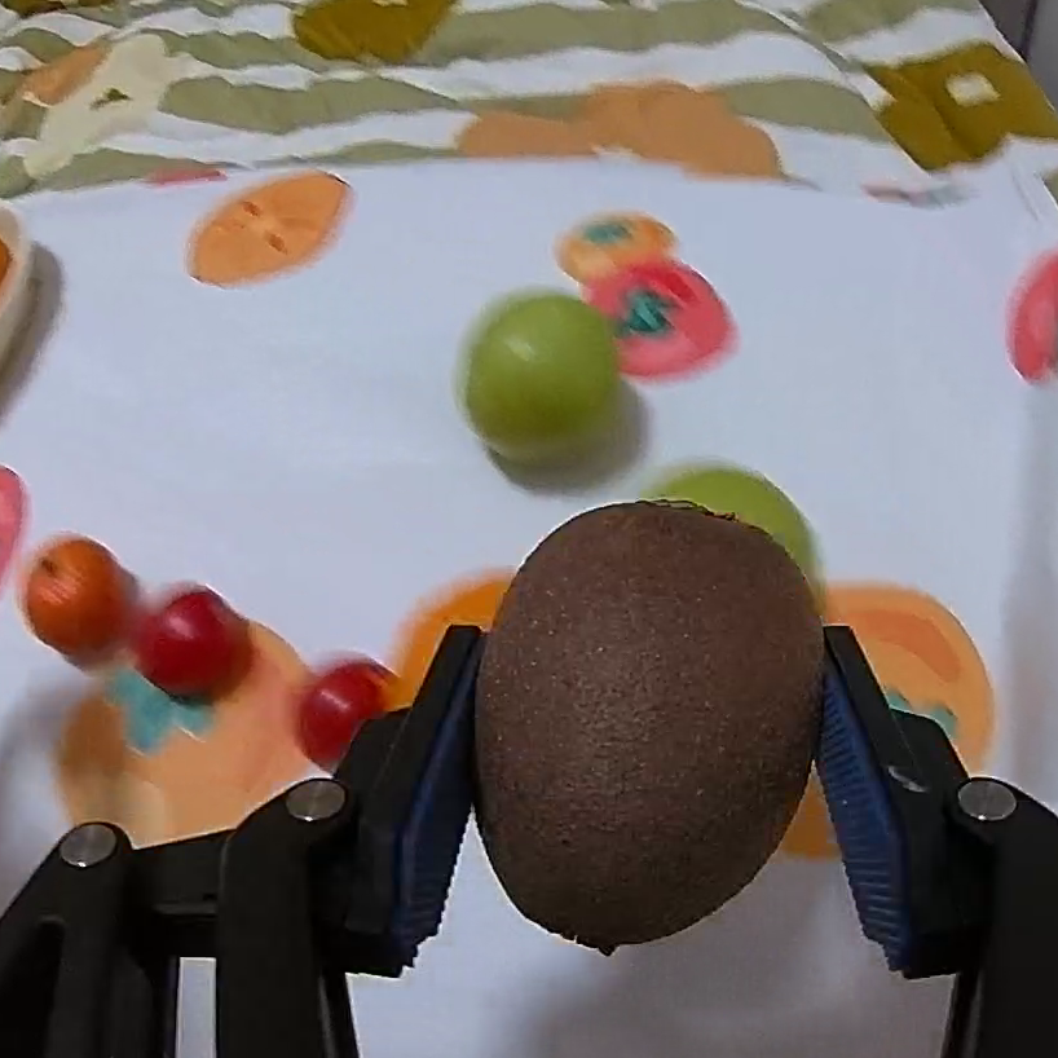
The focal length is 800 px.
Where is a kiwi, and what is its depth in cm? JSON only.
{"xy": [651, 655], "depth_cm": 9.5}
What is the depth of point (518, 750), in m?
0.09
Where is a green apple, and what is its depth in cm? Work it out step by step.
Position in the image: (543, 351)
Endpoints: (529, 293), (550, 461)
Apparent span = √((550 - 529)² + (461 - 293)²) = 169 px
True span ≈ 5.1 cm
Depth = focal length × true span / apparent span = 800 × 5.1 / 169 = 24.1 cm
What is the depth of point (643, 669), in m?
0.09
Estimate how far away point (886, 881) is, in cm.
6.9
